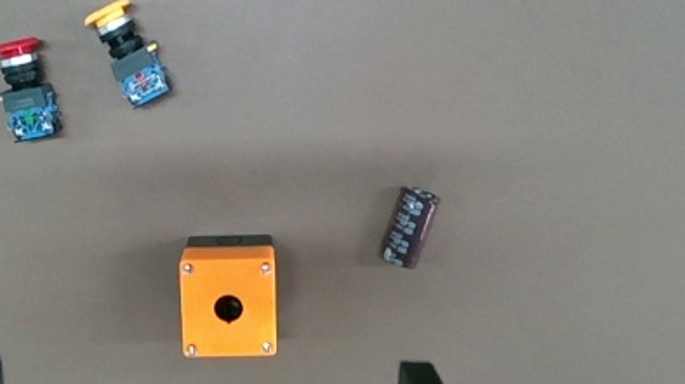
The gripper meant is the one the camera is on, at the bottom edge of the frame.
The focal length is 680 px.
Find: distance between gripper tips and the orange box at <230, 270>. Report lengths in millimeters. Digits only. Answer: 346
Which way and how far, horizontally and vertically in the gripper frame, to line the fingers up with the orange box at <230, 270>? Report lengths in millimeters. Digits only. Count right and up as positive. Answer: (-2, -83)
